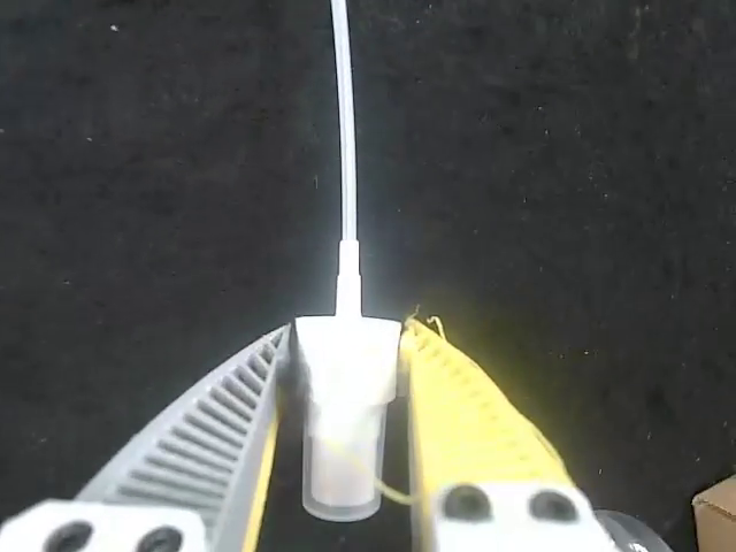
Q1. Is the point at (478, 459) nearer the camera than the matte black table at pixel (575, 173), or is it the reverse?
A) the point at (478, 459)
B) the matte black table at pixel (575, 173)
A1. A

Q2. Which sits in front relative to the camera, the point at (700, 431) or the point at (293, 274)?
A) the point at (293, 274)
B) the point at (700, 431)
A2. A

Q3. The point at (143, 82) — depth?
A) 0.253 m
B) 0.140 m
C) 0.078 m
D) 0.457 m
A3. B

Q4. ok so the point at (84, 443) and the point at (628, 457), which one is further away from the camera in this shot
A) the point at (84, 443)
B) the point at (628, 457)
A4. B

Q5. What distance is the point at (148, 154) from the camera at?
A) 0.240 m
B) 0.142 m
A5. B

